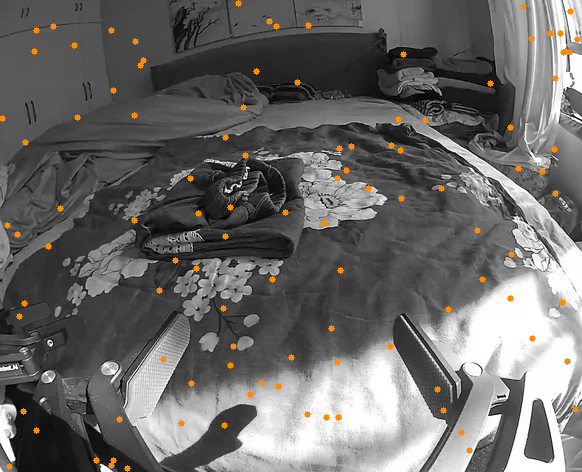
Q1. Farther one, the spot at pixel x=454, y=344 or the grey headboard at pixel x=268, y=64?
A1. The grey headboard at pixel x=268, y=64.

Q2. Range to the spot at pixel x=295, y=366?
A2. Approx. 15.8cm.

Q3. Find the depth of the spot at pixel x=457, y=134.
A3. Approx. 131.1cm.

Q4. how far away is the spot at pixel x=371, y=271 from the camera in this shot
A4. Approx. 21.8cm.

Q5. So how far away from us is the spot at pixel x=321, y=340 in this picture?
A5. Approx. 17.0cm.

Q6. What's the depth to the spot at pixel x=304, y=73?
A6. Approx. 177.9cm.

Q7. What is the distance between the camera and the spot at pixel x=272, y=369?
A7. Approx. 15.9cm.

